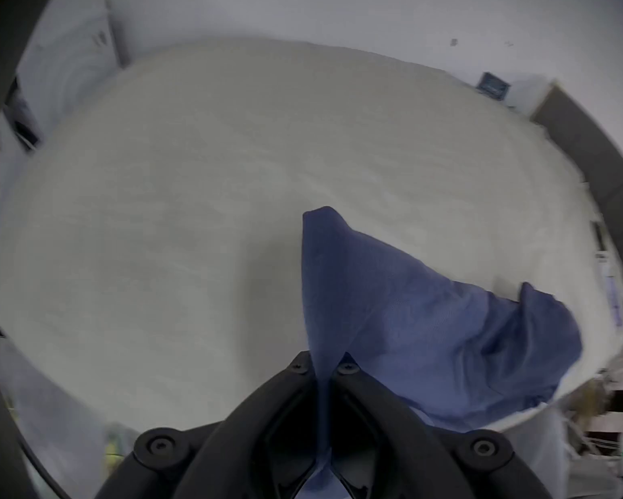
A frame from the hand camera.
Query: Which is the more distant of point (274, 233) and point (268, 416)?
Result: point (274, 233)
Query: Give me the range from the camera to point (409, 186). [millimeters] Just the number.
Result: 305
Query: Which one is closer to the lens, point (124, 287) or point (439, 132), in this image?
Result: point (124, 287)
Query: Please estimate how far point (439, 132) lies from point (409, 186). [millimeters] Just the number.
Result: 229
